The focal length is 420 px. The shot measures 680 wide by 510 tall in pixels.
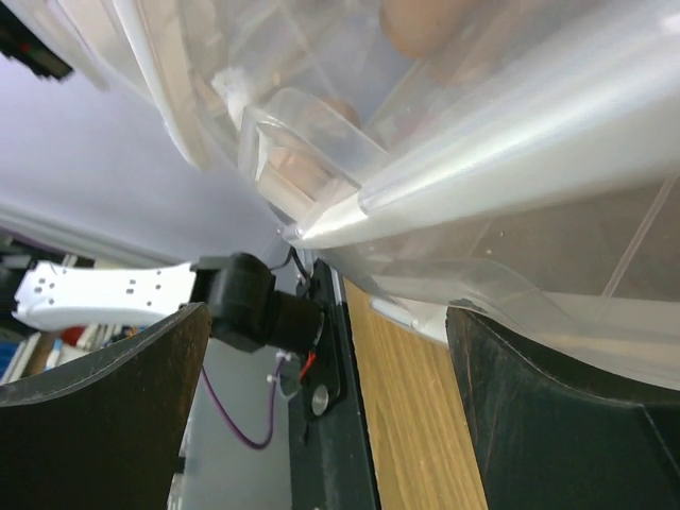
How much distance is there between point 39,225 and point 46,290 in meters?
0.30

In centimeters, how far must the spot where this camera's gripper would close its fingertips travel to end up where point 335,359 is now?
29.1

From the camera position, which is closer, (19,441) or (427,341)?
(19,441)

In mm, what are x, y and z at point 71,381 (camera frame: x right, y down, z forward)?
(-54, 25, 82)

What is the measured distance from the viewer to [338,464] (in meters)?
0.37

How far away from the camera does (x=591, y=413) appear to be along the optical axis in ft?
0.21

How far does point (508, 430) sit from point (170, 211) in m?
0.68

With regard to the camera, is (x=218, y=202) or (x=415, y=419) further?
(x=218, y=202)

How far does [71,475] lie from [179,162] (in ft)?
2.01

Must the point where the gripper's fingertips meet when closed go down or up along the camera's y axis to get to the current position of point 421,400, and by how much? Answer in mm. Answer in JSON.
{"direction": "down", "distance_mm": 89}

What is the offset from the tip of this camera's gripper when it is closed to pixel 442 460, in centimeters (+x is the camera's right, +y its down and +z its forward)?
(7.4, 11.9, 13.3)

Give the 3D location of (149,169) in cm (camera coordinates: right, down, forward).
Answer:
(-29.2, -13.2, 62.5)

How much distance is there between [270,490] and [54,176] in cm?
53.2

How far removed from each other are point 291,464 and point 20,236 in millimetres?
548

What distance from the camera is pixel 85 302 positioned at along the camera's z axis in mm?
403

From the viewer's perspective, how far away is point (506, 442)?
0.316 ft

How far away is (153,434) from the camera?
10.6cm

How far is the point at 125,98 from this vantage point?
55.1 cm

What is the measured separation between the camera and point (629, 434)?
0.179 ft

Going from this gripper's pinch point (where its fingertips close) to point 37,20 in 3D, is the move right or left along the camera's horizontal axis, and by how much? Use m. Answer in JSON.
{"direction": "left", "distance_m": 0.141}

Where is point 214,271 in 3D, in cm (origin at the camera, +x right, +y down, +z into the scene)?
(-12.7, 1.4, 41.2)

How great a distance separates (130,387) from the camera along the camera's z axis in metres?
0.09

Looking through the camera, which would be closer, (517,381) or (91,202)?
(517,381)

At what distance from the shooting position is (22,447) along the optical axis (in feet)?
0.21

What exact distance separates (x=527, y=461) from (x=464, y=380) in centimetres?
4.3

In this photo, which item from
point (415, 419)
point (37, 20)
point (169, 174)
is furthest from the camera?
point (169, 174)

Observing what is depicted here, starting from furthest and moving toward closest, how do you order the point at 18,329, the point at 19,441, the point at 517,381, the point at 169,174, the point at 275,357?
1. the point at 169,174
2. the point at 275,357
3. the point at 18,329
4. the point at 517,381
5. the point at 19,441
